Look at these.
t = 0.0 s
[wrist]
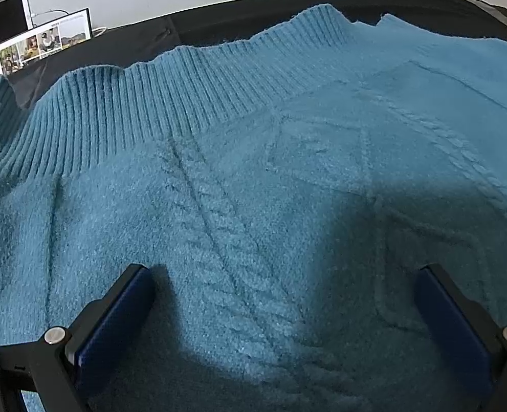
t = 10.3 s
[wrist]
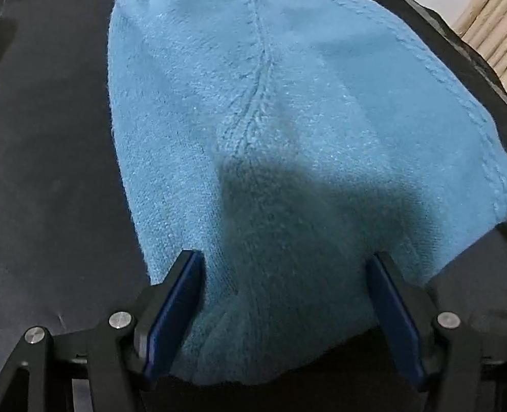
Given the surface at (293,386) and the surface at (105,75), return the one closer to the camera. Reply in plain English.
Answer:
The surface at (293,386) sits closer.
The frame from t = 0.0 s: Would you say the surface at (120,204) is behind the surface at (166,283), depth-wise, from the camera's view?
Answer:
yes
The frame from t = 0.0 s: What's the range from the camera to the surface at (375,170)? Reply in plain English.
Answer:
13.4 cm from the camera.
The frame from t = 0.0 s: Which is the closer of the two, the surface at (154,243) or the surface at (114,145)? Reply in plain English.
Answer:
The nearer one is the surface at (154,243).
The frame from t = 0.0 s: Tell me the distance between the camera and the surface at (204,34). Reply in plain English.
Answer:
The depth is 27.1 cm.
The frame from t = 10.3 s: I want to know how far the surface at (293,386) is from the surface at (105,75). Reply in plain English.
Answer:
About 20.4 cm apart.
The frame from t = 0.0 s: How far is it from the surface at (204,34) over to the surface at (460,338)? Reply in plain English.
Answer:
They're about 30.8 cm apart.
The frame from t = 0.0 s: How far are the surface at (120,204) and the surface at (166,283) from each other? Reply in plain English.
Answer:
It comes to 4.7 cm.
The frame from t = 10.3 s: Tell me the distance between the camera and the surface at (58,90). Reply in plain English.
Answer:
It's 15.7 cm away.
